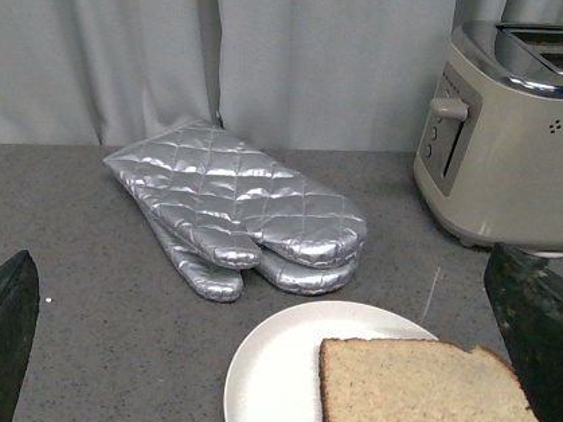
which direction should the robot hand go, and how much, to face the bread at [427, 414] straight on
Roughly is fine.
14 cm to the right, 26 cm down
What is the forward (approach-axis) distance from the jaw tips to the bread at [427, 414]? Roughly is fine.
15 cm
